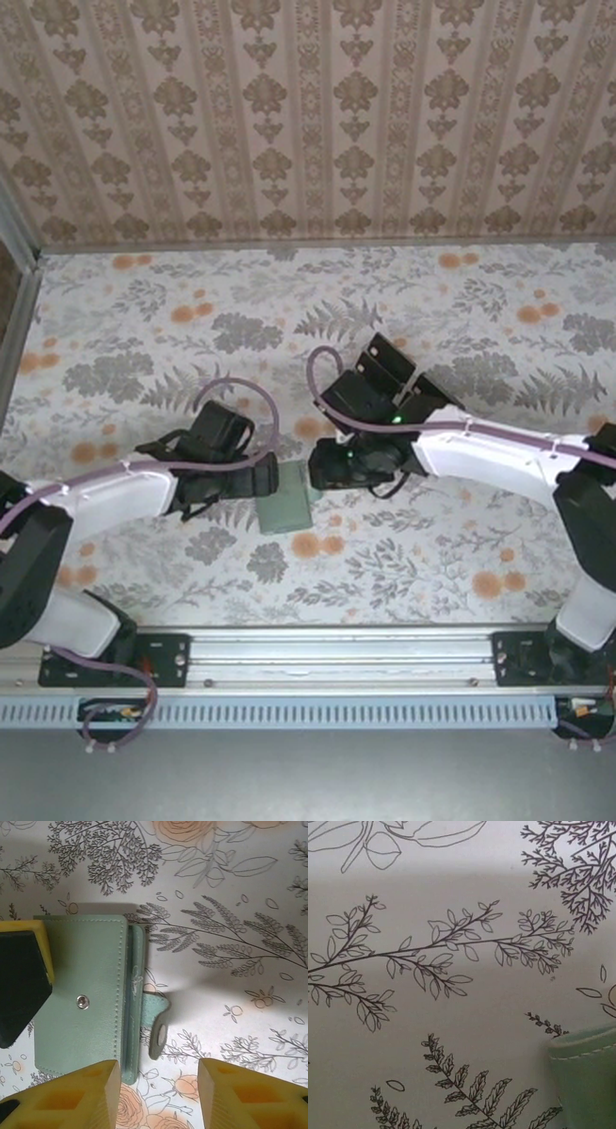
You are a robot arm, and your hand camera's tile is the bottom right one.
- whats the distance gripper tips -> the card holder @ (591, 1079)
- about 3.3 cm
